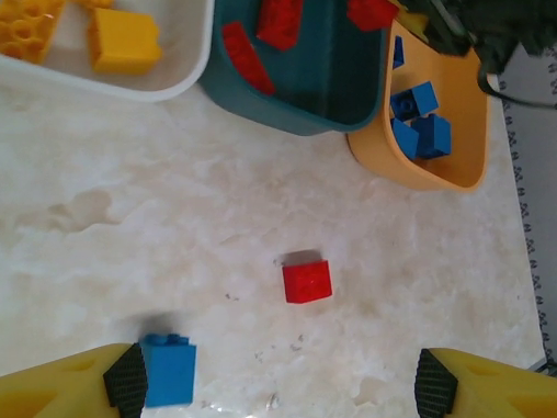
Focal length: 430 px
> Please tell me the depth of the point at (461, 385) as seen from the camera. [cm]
The depth of the point at (461, 385) is 7.4 cm.
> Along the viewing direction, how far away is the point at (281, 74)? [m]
In camera coordinates, the point at (281, 74) has a depth of 0.401 m.
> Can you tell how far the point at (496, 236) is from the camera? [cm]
The point at (496, 236) has a depth from the camera of 58.2 cm.
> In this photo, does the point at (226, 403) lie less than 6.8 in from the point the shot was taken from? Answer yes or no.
No
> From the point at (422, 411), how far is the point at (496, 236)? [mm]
The distance separating the point at (422, 411) and the point at (496, 236) is roughly 557 mm.
